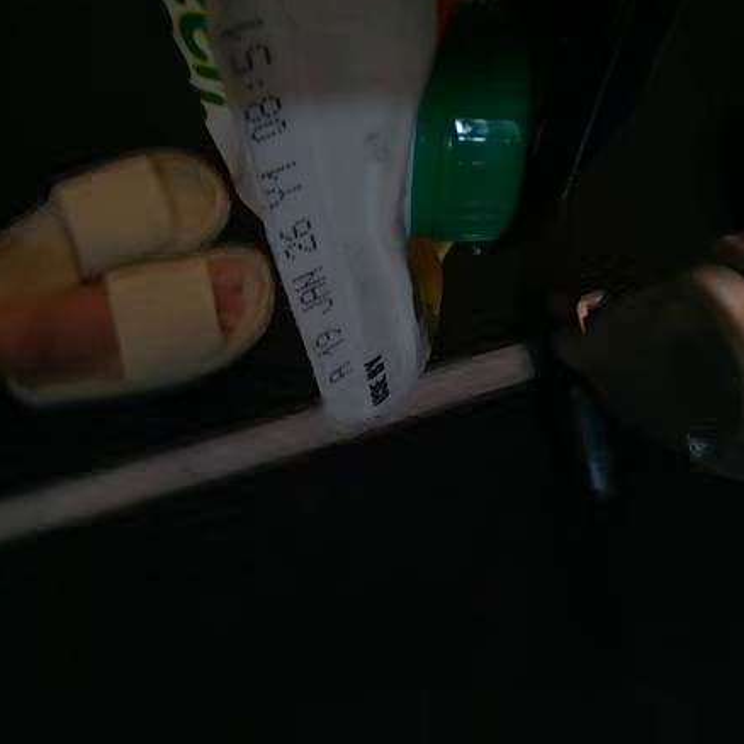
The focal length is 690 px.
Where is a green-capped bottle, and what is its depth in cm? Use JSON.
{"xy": [471, 141], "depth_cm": 7.6}
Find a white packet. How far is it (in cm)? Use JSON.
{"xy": [304, 165], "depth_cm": 7.0}
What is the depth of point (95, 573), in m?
0.549
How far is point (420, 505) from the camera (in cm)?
54.3
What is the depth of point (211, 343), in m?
0.503
